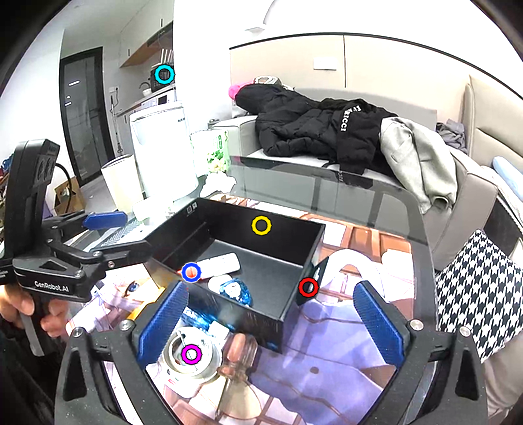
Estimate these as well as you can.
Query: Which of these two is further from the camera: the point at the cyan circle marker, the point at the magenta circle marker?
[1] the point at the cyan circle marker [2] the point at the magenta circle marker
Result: [1] the point at the cyan circle marker
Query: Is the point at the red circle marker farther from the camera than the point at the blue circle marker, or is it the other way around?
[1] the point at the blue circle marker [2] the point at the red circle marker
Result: [1] the point at the blue circle marker
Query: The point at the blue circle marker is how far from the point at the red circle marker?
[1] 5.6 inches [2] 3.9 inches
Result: [1] 5.6 inches
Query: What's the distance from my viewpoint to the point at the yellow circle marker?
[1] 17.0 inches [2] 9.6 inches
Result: [2] 9.6 inches
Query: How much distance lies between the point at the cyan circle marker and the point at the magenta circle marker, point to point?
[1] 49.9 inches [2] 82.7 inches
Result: [2] 82.7 inches
